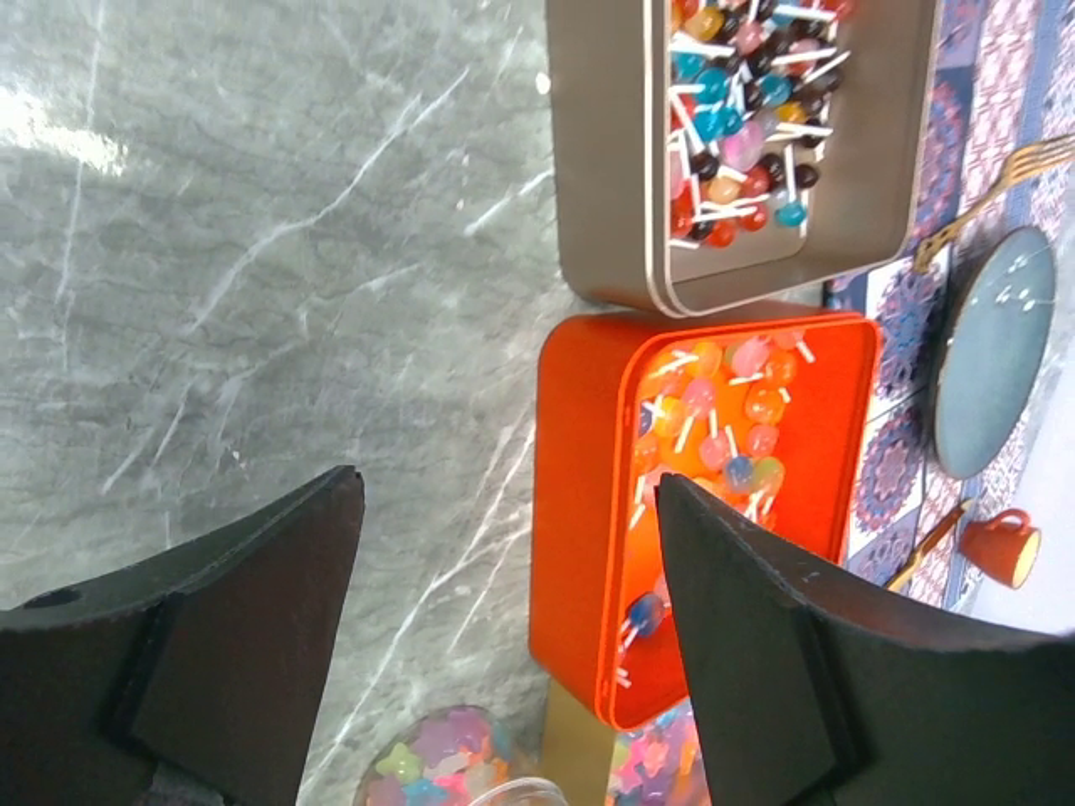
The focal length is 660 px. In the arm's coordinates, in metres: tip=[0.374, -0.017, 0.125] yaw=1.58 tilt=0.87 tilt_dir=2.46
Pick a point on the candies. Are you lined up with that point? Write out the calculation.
Candies: at (765, 407)
Where the gripper would land if lowered vertically: (333, 393)
Offset right in the picture ~ 0.247 m
Offset up in the picture ~ -0.038 m
Picture right, in the arm's axes = (cos(yaw), sin(yaw)) = (cos(1.58), sin(1.58)) = (-0.009, 1.000)
Picture up, in the arm's axes = (-sin(yaw), cos(yaw)) = (-1.000, -0.009)
Move = offset right * picture right + offset up * picture up = 0.247 * (-0.009, 1.000) + (-0.038) * (-1.000, -0.009) = (0.036, 0.247) m
Target = tip + move = (0.374, -0.017) + (0.036, 0.247) = (0.410, 0.230) m
Distance to move = sqrt(0.036**2 + 0.247**2) = 0.250 m
Lined up (within 0.02 m)? 0.250 >= 0.02, so no
